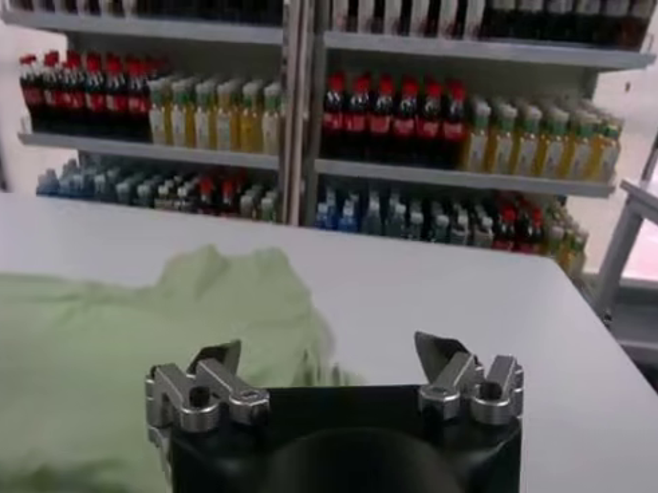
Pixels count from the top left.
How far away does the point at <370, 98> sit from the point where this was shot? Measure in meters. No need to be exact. Somewhere near 1.32 meters.
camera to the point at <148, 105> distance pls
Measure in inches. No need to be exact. It's 54 inches away.
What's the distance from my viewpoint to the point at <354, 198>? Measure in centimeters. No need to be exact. Looks like 152 centimeters.
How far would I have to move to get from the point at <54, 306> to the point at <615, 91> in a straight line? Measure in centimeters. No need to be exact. Estimated: 172 centimeters.
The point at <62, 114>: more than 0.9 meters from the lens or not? yep
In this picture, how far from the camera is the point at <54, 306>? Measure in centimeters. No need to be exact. I'd say 46 centimeters.
